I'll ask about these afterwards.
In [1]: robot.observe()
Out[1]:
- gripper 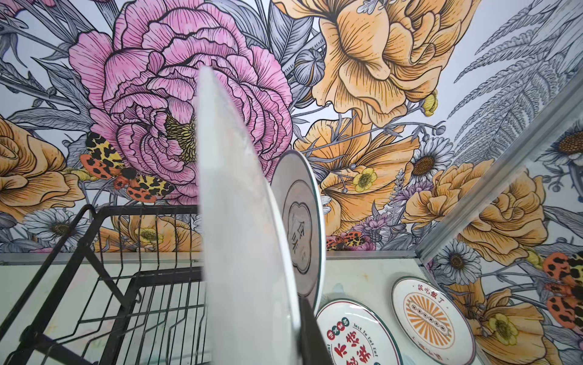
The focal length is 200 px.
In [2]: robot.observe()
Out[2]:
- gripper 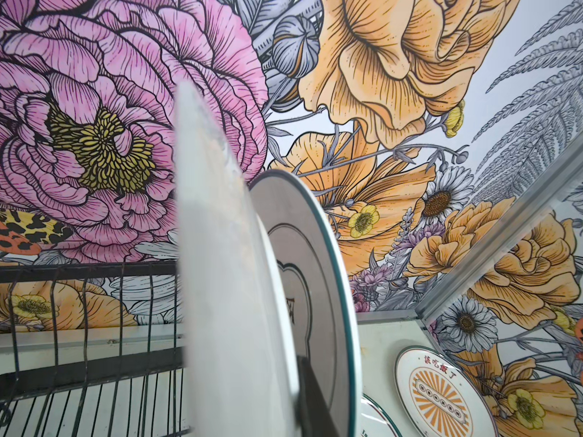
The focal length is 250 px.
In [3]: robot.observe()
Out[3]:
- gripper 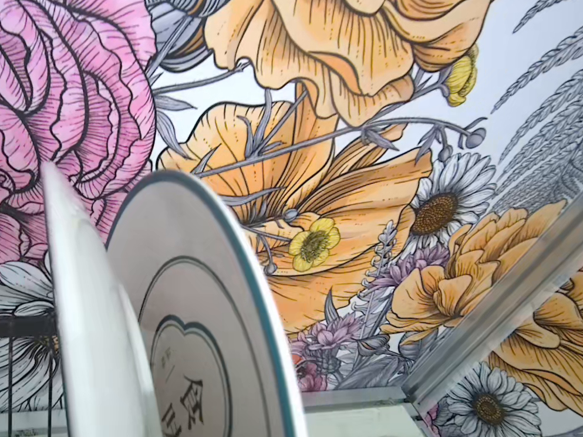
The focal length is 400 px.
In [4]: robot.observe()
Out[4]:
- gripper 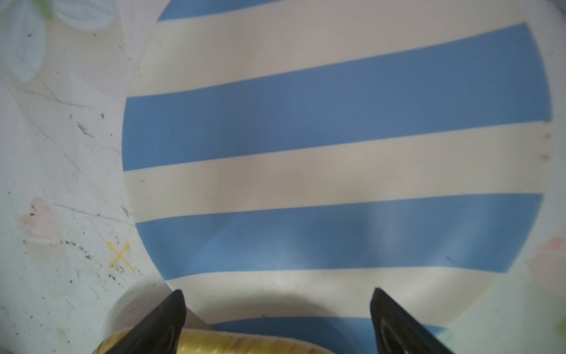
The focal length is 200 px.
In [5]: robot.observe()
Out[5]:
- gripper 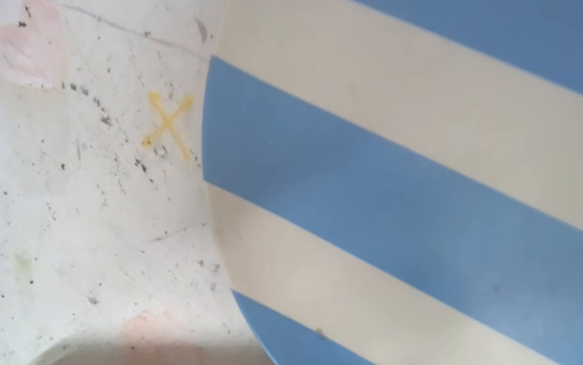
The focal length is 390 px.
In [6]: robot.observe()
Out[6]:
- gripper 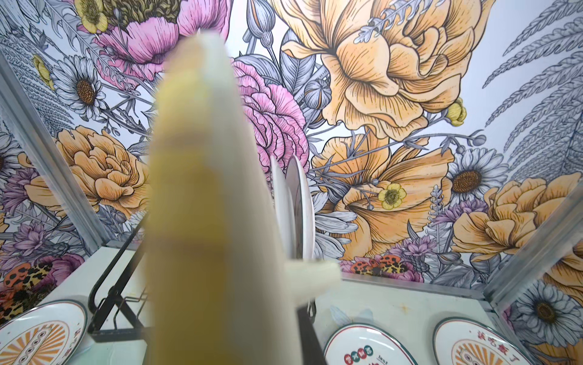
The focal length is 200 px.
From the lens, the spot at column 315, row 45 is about 13.7 inches away.
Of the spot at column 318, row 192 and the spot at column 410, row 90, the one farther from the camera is the spot at column 318, row 192.
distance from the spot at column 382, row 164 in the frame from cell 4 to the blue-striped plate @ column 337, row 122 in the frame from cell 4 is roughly 1.2 inches
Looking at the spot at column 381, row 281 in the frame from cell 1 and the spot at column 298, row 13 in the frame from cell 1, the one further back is the spot at column 381, row 281 in the frame from cell 1.
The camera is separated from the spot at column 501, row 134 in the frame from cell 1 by 18.1 inches.
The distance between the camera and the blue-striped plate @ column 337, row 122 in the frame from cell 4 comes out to 3.9 inches.
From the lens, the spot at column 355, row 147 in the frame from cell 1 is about 17.0 inches away.
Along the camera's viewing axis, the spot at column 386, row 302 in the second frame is 25.0 inches out.
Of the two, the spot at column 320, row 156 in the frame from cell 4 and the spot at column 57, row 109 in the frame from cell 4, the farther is the spot at column 57, row 109 in the frame from cell 4.
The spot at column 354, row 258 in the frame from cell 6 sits 22.9 inches from the camera.
